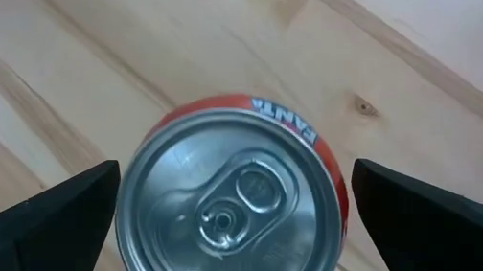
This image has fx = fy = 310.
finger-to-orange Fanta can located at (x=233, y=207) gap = 38 mm
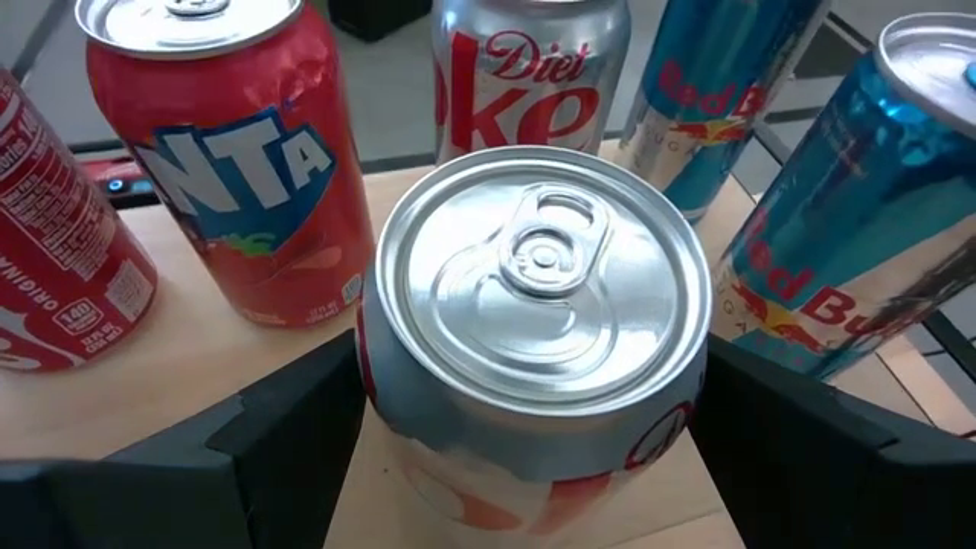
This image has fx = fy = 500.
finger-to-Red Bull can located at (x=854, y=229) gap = 83 mm
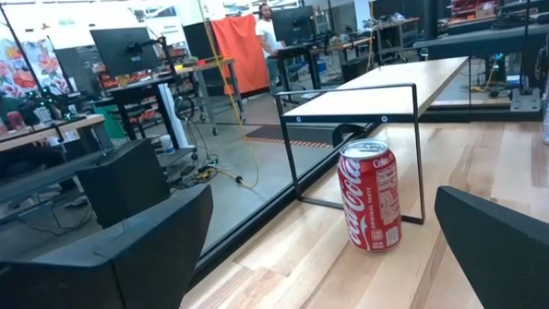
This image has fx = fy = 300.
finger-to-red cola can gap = 220 mm
